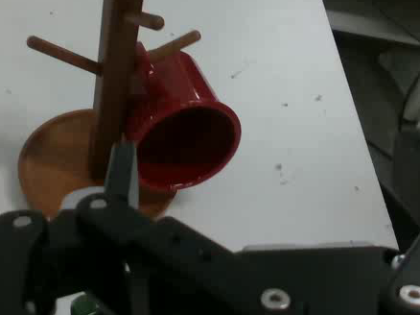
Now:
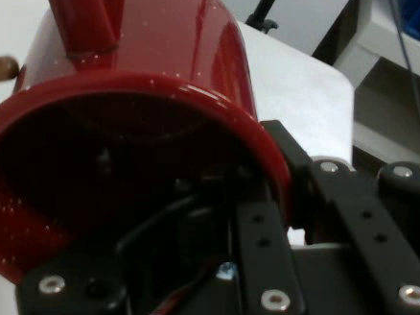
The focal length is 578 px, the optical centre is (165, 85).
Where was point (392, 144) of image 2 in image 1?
[351, 17]
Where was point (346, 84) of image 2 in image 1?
out of view
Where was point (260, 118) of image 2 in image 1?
[268, 27]
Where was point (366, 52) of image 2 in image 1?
out of view
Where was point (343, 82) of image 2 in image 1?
out of view
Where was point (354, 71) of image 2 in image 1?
out of view
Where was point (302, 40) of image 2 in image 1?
out of view
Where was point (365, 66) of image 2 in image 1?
out of view
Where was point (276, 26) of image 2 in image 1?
out of view
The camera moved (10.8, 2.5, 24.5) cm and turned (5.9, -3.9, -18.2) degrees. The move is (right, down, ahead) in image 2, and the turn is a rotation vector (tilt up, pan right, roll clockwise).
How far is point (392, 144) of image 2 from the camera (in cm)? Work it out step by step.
Match in image 1: (351, 17)
Lens distortion: small
Corrected for the turn = (351, 17) rotated by (-5.9, 3.9, 18.2) degrees = (397, 144)
Parallax in x = 397 - 392 = 5 px, too small to triangulate
Depth by eye ~ 122.2 cm
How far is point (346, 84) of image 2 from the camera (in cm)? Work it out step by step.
Match in image 1: out of view, so can't triangulate
Depth by eye ~ 62.8 cm
